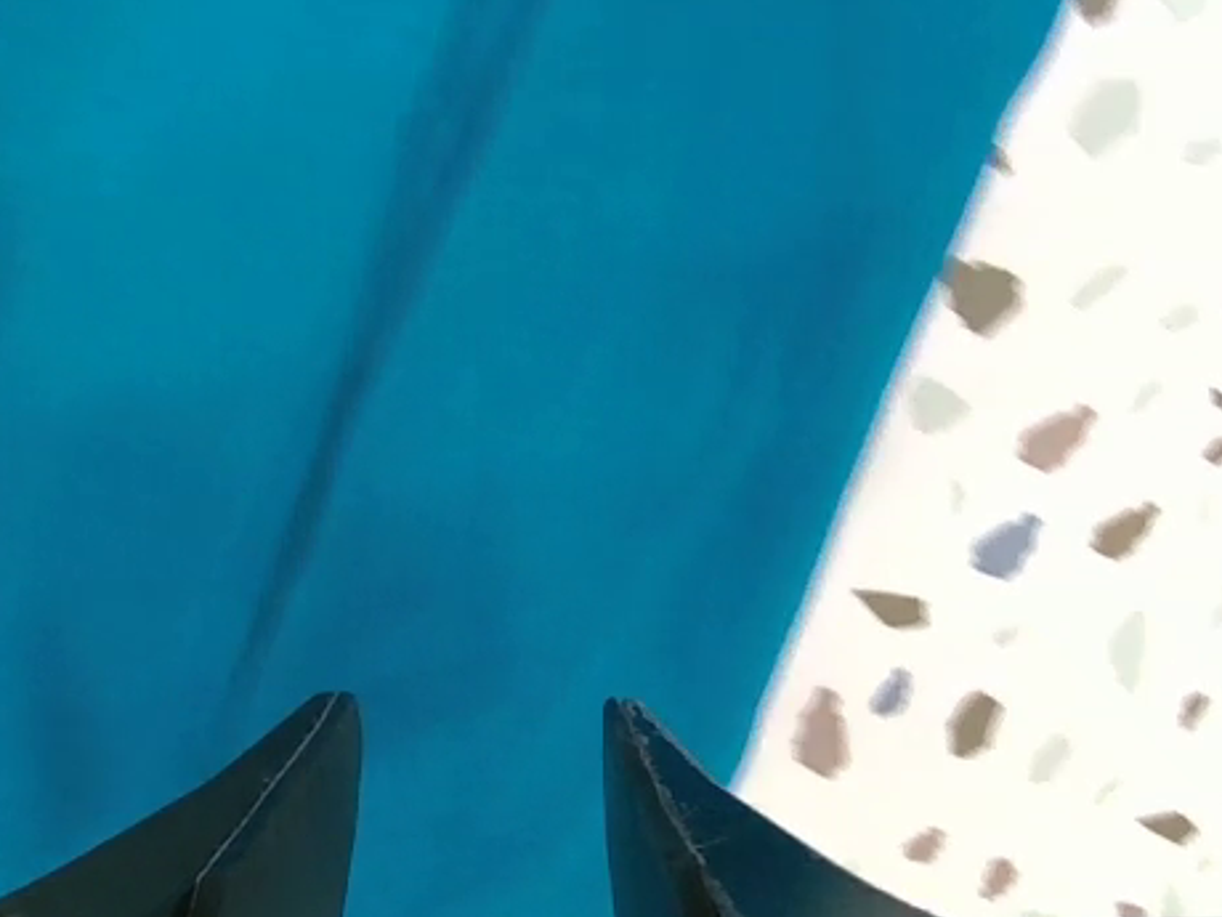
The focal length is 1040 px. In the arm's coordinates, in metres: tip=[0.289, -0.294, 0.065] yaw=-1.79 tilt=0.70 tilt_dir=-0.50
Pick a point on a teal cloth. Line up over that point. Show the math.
Teal cloth: at (219, 309)
Going straight down, the gripper lands at: (425, 624)
Gap right in the image: about -0.035 m
Gap up in the image: about 0.058 m
Image right, in the arm's axes = (cos(yaw), sin(yaw)) = (cos(-1.79), sin(-1.79)) = (-0.217, -0.976)
Image up, in the arm's axes = (-sin(yaw), cos(yaw)) = (0.976, -0.217)
Move = gap right * image right + gap up * image up = -0.035 * (-0.217, -0.976) + 0.058 * (0.976, -0.217) = (0.064, 0.022) m
Target = tip + move = (0.289, -0.294) + (0.064, 0.022) = (0.353, -0.272) m
Distance to move = sqrt(0.064^2 + 0.022^2) = 0.068 m
Lined up already (within 0.02 m)? 0.068 >= 0.02, so no
